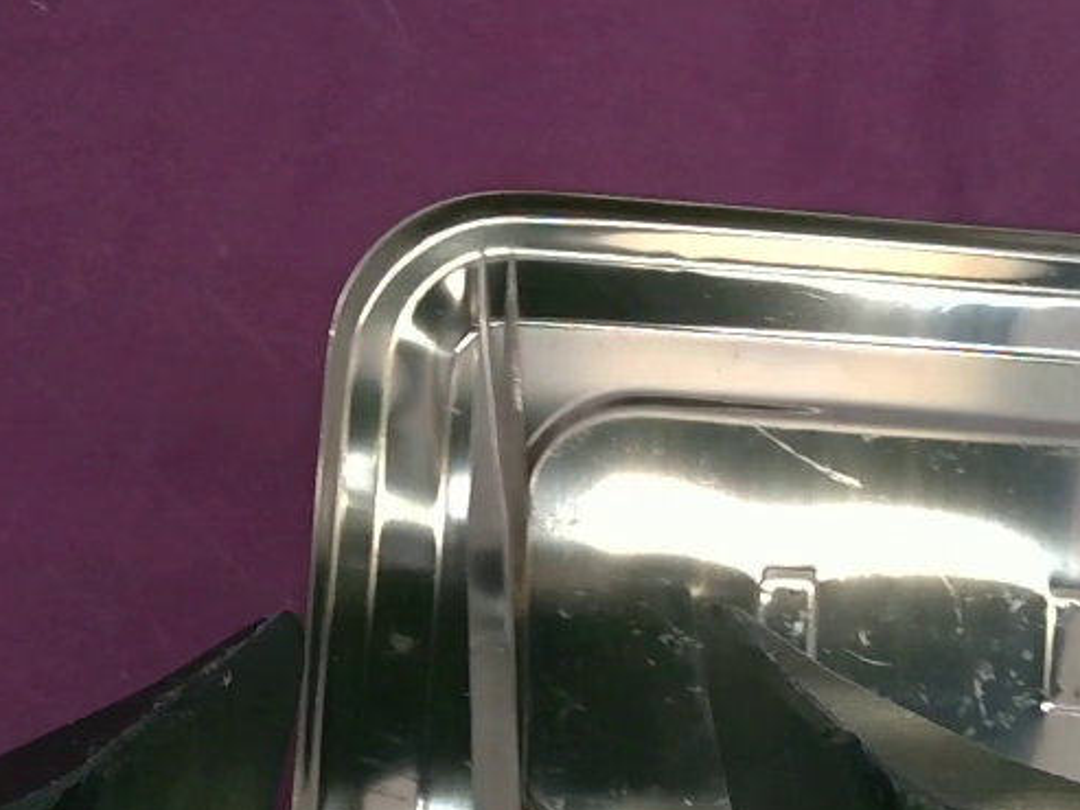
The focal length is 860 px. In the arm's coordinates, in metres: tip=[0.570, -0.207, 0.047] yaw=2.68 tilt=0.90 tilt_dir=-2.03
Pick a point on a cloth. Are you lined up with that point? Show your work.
Cloth: pixel (123, 160)
Spot straight below the gripper: (509, 610)
Offset right in the picture ≈ -0.079 m
Offset up in the picture ≈ 0.090 m
Picture right, in the arm's axes = (cos(yaw), sin(yaw)) = (cos(2.68), sin(2.68)) = (-0.895, 0.445)
Picture up, in the arm's axes = (-sin(yaw), cos(yaw)) = (-0.445, -0.895)
Move = offset right × picture right + offset up × picture up = -0.079 × (-0.895, 0.445) + 0.090 × (-0.445, -0.895) = (0.031, -0.116) m
Target = tip + move = (0.570, -0.207) + (0.031, -0.116) = (0.601, -0.323) m
Length of the move = √(0.031² + (-0.116)²) = 0.120 m
Lined up (within 0.02 m)? 0.120 ≥ 0.02, so no
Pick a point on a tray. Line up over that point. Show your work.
Tray: pixel (929, 445)
Spot straight below the gripper: (509, 610)
Offset right in the picture ≈ 0.084 m
Offset up in the picture ≈ 0.034 m
Picture right, in the arm's axes = (cos(yaw), sin(yaw)) = (cos(2.68), sin(2.68)) = (-0.895, 0.445)
Picture up, in the arm's axes = (-sin(yaw), cos(yaw)) = (-0.445, -0.895)
Move = offset right × picture right + offset up × picture up = 0.084 × (-0.895, 0.445) + 0.034 × (-0.445, -0.895) = (-0.090, 0.007) m
Target = tip + move = (0.570, -0.207) + (-0.090, 0.007) = (0.480, -0.200) m
Length of the move = √((-0.090)² + 0.007²) = 0.090 m
Lined up to begin with (within 0.02 m)? 0.090 ≥ 0.02, so no
